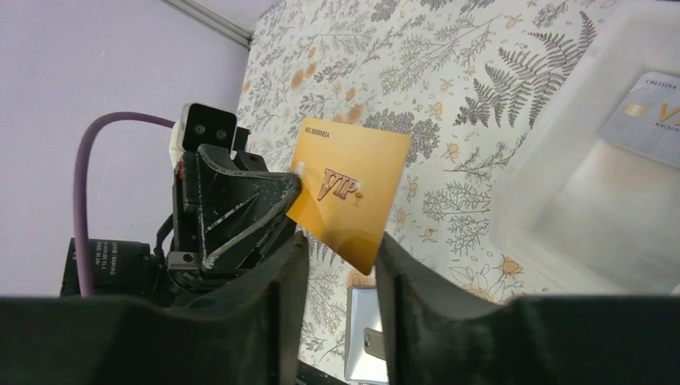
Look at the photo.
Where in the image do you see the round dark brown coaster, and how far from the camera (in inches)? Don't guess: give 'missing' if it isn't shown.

missing

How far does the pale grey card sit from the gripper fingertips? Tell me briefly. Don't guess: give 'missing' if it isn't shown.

Close to 9.7 inches.

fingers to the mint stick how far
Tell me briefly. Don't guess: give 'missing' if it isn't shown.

missing

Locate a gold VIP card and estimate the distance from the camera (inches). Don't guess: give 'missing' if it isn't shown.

[350, 192], 5.7 inches

